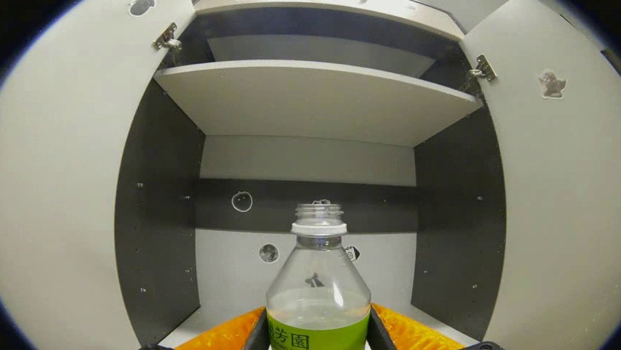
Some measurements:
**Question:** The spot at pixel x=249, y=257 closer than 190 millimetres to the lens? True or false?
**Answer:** false

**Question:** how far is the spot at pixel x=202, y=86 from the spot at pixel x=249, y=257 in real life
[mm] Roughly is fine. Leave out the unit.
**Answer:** 352

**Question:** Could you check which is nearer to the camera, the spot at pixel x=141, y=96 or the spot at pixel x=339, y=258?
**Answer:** spot at pixel x=339, y=258

